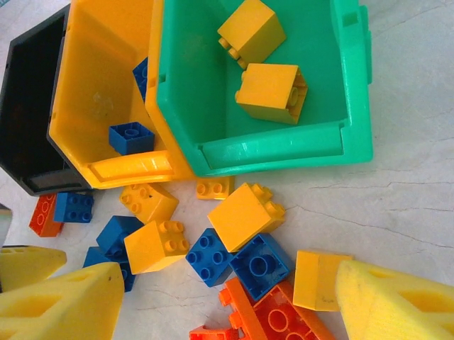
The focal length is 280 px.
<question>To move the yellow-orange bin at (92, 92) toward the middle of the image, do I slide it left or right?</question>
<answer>Right</answer>
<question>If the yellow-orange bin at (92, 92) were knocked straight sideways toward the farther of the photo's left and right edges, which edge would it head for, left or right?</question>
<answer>Right</answer>
